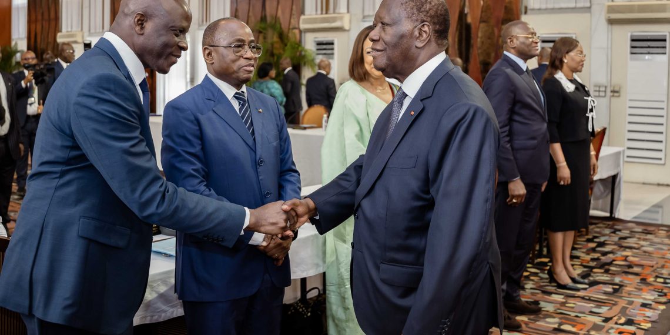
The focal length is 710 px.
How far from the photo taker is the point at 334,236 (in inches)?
132

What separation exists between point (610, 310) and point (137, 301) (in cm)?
349

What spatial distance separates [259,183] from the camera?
2.57m

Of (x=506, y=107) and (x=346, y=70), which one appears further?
(x=346, y=70)

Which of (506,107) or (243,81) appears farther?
(506,107)

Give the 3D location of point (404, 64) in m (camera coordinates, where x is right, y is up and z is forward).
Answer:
(0.20, 0.29, 2.01)

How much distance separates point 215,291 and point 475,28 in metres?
10.1

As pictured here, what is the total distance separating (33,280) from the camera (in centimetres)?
192

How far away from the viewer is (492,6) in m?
11.5

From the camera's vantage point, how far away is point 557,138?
15.8ft

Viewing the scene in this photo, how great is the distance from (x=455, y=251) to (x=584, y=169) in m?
3.61

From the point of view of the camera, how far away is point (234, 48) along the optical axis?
269cm

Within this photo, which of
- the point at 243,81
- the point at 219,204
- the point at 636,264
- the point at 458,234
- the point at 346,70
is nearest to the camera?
the point at 458,234

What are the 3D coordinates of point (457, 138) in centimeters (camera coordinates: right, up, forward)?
(31, 7, 178)

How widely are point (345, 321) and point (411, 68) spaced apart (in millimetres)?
1706

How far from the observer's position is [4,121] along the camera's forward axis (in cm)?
672

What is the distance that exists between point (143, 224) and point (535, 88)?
2.92m

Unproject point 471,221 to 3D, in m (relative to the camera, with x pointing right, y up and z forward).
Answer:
(0.34, -0.13, 1.76)

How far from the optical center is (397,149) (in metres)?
1.93

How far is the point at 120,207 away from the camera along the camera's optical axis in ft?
6.48

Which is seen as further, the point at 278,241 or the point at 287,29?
the point at 287,29

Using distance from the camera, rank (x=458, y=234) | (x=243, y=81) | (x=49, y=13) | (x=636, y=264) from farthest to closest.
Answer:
(x=49, y=13) > (x=636, y=264) > (x=243, y=81) > (x=458, y=234)

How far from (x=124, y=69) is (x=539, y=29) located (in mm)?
10037
